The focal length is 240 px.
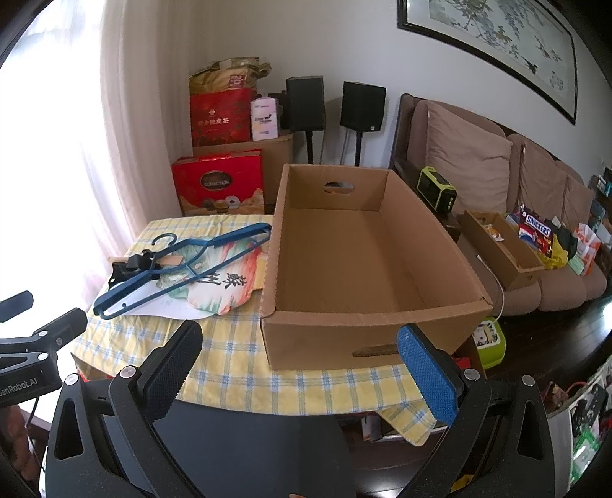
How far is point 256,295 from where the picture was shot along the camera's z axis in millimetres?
349

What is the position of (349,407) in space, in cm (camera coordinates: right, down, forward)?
(5.5, 16.9, 21.8)

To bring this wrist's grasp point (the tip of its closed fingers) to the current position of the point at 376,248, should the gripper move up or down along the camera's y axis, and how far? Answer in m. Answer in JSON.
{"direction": "up", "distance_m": 0.048}

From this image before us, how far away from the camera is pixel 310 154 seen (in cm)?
97.8

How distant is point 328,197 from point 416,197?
0.21m

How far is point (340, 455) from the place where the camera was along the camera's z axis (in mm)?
207

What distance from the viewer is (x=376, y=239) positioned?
1.490 feet

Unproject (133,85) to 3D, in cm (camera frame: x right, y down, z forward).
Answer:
(-42.5, -43.2, 36.7)

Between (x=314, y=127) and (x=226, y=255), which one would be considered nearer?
(x=226, y=255)

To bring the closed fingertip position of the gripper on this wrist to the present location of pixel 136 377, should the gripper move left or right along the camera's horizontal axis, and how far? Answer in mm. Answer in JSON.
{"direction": "left", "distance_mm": 56}

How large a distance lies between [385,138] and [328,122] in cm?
31.6

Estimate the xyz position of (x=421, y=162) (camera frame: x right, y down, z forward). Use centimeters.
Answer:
(55.1, -41.9, 91.2)

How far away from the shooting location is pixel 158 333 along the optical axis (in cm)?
28.6

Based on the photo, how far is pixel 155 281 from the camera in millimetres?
328

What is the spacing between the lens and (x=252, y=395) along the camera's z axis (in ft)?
0.75

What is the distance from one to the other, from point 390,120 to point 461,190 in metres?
0.52

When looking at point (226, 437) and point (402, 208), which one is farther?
point (402, 208)

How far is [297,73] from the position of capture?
0.88m

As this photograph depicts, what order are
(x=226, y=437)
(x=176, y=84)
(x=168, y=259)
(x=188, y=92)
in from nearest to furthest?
(x=226, y=437), (x=168, y=259), (x=176, y=84), (x=188, y=92)

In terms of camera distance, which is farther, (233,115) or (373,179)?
(233,115)

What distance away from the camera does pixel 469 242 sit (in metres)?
0.76

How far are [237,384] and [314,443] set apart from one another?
113 millimetres

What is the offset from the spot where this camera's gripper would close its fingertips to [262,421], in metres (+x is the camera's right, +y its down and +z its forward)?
(-0.043, 0.149, 0.083)

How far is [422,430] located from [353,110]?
3.503 feet

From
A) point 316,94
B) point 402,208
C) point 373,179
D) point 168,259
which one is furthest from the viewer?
point 316,94

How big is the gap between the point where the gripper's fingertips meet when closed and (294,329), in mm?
63

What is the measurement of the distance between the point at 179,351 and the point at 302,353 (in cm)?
16.2
